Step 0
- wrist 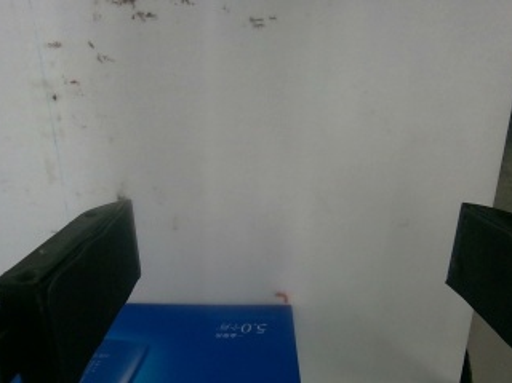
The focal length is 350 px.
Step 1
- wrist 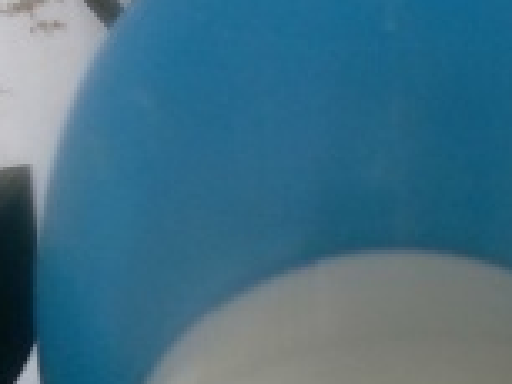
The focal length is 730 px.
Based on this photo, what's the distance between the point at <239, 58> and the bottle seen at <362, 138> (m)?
0.014 m
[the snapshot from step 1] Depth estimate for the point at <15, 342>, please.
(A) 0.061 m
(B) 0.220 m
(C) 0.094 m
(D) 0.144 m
C
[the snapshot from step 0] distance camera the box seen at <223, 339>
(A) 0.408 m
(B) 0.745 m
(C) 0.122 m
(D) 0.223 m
D
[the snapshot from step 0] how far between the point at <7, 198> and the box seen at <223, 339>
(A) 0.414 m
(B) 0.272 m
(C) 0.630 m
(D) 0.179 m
D
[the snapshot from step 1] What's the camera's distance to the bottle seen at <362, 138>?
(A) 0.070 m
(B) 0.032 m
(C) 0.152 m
A
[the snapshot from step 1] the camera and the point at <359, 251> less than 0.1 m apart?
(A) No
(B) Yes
B
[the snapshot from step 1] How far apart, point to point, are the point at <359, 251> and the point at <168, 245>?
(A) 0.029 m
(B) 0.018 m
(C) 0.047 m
B
